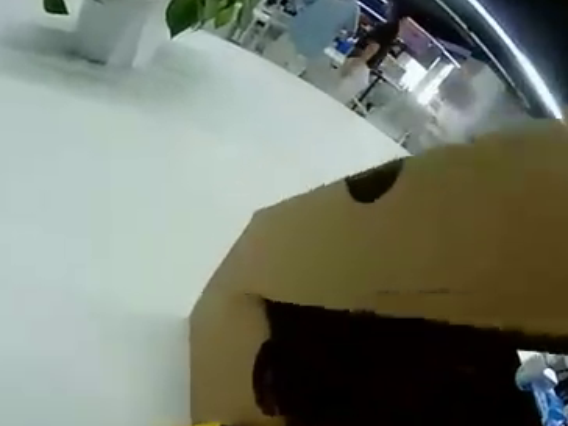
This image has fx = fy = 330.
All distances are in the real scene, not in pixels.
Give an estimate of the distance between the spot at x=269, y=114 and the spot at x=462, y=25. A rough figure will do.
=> approximately 542 centimetres
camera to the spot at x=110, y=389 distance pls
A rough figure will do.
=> approximately 14 centimetres
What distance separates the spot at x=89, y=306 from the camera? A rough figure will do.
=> approximately 16 centimetres
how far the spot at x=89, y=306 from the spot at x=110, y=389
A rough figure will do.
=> approximately 5 centimetres
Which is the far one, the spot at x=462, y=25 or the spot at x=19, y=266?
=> the spot at x=462, y=25
